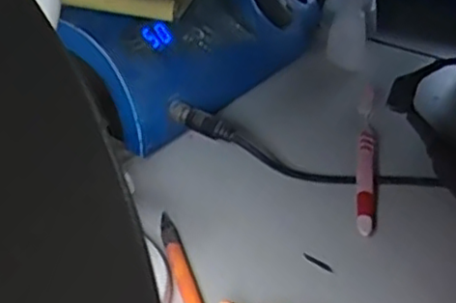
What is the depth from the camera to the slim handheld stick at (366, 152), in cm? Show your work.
Opposite edges: (368, 86), (365, 237)
Real size across the line of sight: about 10.7 cm
Size in pixels = sqrt((368 - 365)^2 + (237 - 86)^2) = 151 px
Focal length: about 690 px
Depth = focal length * real size / size in pixels = 690 * 10.7 / 151 = 48.9 cm
